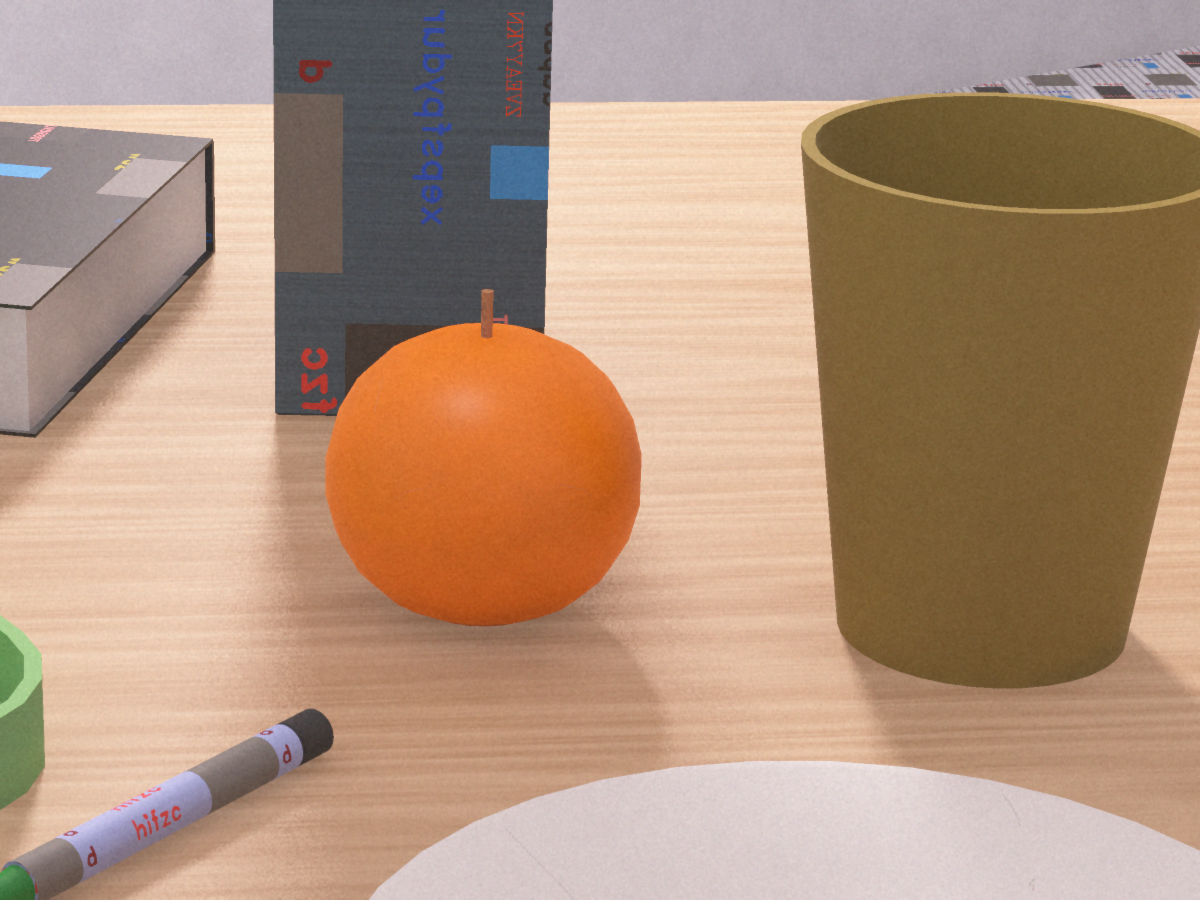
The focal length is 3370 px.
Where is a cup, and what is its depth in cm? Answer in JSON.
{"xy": [998, 371], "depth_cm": 67.2}
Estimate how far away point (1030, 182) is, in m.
0.74
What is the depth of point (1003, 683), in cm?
70.7
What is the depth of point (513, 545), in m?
0.70
